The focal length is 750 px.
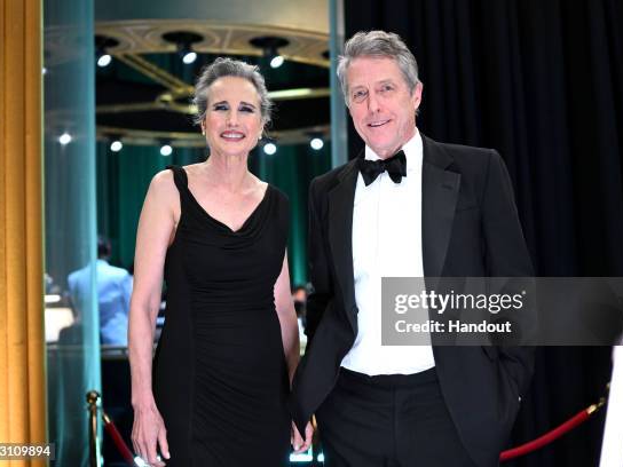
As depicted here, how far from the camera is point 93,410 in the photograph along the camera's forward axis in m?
3.50

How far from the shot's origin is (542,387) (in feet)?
11.8

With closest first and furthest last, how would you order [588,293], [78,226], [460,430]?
[460,430] → [588,293] → [78,226]

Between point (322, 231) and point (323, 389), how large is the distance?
49 cm

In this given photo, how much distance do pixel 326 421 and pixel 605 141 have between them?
218 cm

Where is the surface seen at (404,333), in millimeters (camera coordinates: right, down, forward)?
(257, 276, 2066)

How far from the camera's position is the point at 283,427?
2.49 metres

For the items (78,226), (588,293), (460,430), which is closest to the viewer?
(460,430)

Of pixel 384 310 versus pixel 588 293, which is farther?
pixel 588 293

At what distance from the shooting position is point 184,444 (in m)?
2.34

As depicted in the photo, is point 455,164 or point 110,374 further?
point 110,374

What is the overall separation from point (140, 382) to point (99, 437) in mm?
1673

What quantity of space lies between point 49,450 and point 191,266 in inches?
63.8

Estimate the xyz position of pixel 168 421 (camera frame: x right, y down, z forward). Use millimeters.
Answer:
(-446, 589, 2352)

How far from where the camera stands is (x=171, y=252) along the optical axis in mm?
2410

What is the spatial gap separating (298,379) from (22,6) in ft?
7.67

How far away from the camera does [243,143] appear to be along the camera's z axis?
2485 mm

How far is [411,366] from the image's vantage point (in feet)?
6.68

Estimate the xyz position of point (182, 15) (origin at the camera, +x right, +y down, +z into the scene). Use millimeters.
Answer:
(-1016, -1721, 5935)

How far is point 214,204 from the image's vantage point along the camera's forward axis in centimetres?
250

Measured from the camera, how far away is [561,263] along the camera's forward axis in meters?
3.63

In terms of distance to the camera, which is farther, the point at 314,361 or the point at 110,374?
the point at 110,374

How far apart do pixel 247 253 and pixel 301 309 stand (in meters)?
5.58
